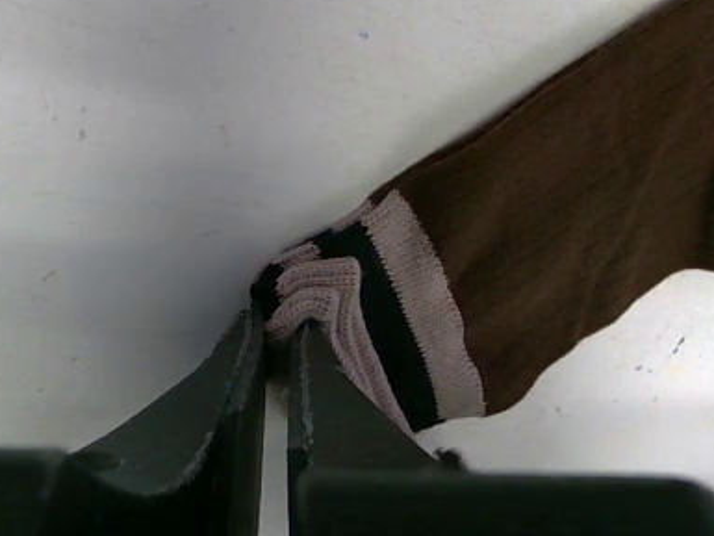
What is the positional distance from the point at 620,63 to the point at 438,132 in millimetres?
45

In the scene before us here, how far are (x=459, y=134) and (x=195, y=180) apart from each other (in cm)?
5.7

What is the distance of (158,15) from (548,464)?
187 mm

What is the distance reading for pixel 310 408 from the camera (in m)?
0.093

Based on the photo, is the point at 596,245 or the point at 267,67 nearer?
the point at 267,67

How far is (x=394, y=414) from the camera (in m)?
0.179

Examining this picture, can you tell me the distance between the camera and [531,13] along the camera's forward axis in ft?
0.485

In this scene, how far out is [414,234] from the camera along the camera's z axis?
0.157 metres

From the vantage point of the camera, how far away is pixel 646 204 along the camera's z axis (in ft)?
0.606

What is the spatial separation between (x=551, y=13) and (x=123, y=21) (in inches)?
3.42

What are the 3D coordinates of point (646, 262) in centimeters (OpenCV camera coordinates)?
(7.7, -0.2, 19.7)

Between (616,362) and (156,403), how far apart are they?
0.169 metres

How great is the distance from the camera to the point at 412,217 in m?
0.155

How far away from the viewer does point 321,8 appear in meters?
0.127

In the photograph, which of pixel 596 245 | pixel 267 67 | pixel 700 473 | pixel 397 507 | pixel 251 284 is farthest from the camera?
pixel 700 473

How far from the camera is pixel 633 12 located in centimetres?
16.0

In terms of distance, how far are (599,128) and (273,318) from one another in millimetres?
85

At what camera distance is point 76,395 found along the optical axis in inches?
5.70

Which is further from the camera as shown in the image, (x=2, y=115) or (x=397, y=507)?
(x=2, y=115)

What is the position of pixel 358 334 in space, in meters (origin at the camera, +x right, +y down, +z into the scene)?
(0.000, 0.015, 0.162)

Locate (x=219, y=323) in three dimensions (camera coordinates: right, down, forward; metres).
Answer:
(-0.029, 0.012, 0.152)

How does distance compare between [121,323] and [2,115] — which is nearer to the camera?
[2,115]

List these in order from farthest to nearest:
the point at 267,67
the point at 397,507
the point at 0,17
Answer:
the point at 267,67 > the point at 0,17 > the point at 397,507
